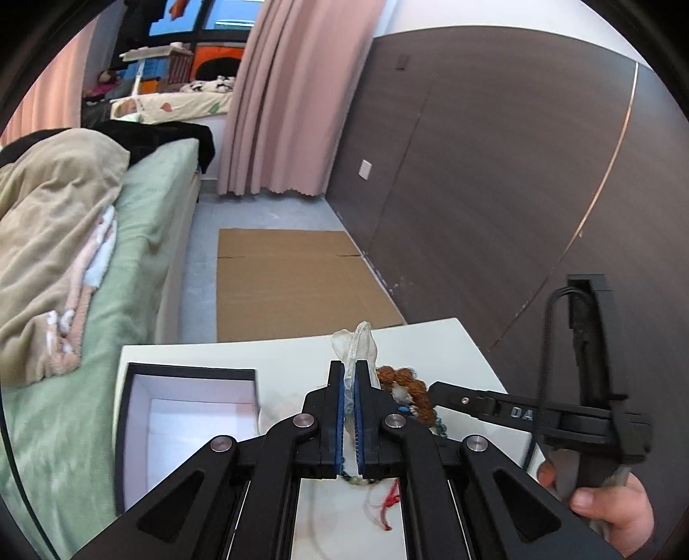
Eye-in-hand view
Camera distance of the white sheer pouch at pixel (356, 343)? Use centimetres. About 13.4 centimetres from the camera.
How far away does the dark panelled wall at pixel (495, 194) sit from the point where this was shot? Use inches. It's roughly 24.4 inches from the lens.
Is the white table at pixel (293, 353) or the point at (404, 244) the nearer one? I'd say the white table at pixel (293, 353).
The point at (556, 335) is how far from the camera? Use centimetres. Estimated at 48.8 centimetres.
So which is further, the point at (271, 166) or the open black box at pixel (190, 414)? I think the point at (271, 166).
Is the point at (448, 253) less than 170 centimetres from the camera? yep
